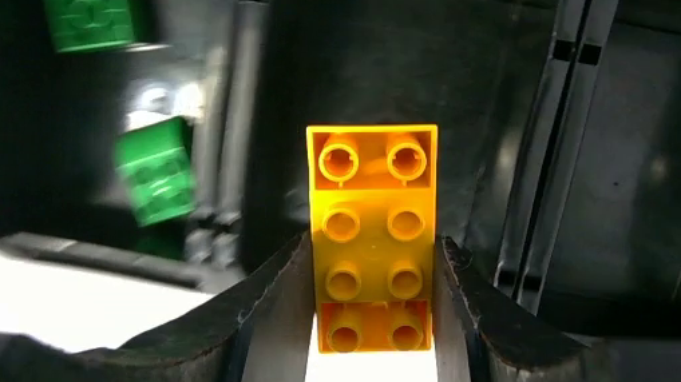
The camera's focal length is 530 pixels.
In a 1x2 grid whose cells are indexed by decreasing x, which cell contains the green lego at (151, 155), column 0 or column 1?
column 1
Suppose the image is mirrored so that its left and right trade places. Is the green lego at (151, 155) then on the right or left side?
right
